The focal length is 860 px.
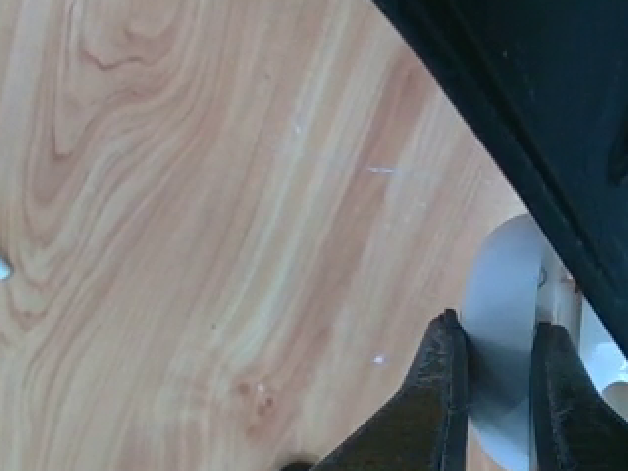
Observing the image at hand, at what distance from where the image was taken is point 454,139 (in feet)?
0.920

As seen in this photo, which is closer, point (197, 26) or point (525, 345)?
point (525, 345)

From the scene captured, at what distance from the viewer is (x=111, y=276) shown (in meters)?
0.350

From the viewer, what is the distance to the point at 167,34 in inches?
12.10

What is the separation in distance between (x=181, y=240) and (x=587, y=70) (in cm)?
26.0

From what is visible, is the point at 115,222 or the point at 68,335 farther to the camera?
the point at 68,335

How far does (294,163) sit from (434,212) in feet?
0.170

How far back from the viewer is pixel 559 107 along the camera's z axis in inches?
3.44

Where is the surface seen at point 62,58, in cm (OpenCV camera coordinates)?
(-8.5, -6.2, 32.5)

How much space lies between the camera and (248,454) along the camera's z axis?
0.356 meters

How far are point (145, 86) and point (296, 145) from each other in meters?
0.057

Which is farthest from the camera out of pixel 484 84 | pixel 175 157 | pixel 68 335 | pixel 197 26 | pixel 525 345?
pixel 68 335

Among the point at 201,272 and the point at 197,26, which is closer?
the point at 197,26

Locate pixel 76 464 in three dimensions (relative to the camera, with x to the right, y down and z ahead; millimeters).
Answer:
(-97, 97, 391)

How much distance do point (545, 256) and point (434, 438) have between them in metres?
0.043

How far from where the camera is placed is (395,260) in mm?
303

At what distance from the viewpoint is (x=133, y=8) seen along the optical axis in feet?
1.013

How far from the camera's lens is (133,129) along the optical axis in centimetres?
32.5

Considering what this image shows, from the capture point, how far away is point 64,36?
32.2 centimetres

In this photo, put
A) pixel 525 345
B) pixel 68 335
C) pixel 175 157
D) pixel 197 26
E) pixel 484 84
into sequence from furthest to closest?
1. pixel 68 335
2. pixel 175 157
3. pixel 197 26
4. pixel 525 345
5. pixel 484 84

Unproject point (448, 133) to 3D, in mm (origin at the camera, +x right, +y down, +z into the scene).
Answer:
(45, -34, 281)
